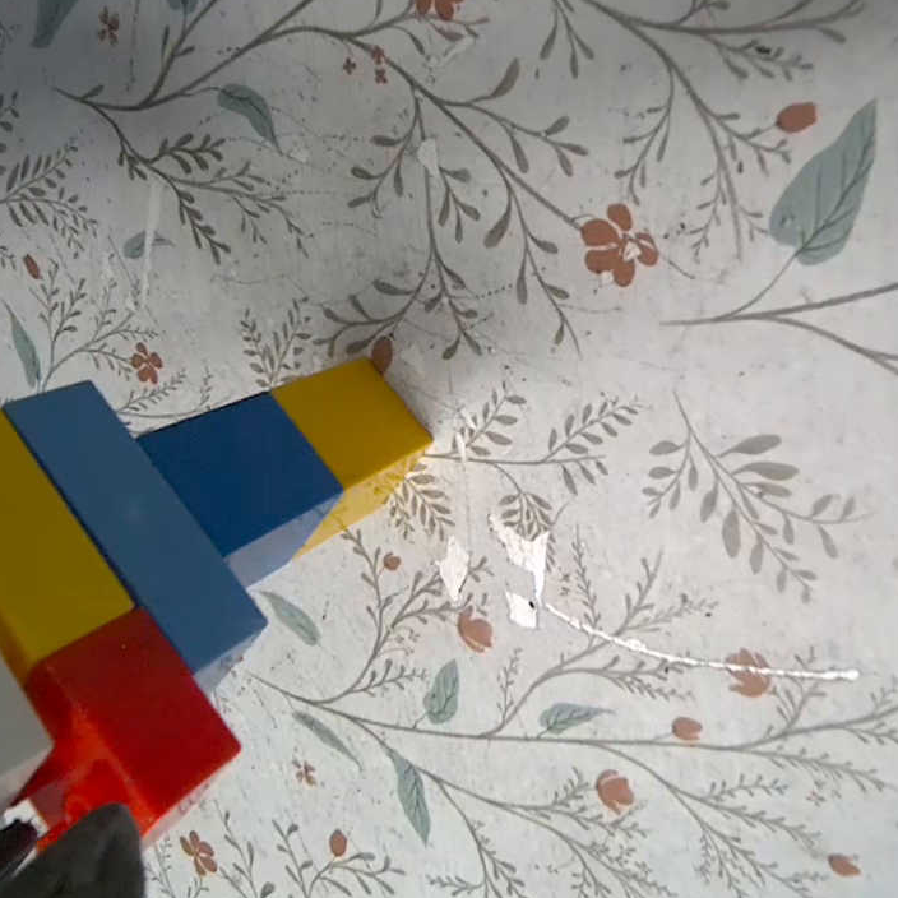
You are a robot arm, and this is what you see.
If the robot turned its wrist camera as little as possible so that the yellow lego brick at (35, 575) ended up dead centre, would it turn right or left? -> left
The blue brick at (153, 544) lands on which side, right or left, if the image is flipped side-to-side? -> right
